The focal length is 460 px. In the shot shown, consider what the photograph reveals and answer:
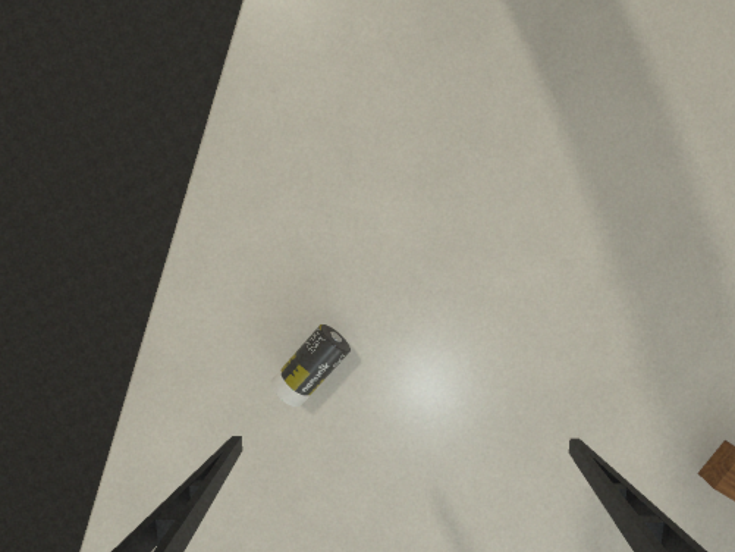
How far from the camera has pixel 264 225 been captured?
0.994 feet

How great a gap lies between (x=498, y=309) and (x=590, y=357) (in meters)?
0.070

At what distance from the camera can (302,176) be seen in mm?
296

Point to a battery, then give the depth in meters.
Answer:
(310, 366), 0.287 meters

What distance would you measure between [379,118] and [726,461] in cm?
31.3

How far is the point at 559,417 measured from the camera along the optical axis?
30.2 centimetres

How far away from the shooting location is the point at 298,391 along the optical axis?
291 mm

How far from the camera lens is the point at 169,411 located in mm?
330

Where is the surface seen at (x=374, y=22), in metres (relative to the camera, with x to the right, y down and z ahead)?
(0.005, -0.150, 0.278)

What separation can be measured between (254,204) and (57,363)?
96.6 centimetres

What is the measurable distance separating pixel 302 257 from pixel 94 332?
894 millimetres

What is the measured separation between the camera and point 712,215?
0.896 ft

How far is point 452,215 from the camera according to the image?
29.0 centimetres

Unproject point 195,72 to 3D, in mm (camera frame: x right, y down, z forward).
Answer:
(-324, -385, 905)

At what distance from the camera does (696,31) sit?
0.260m
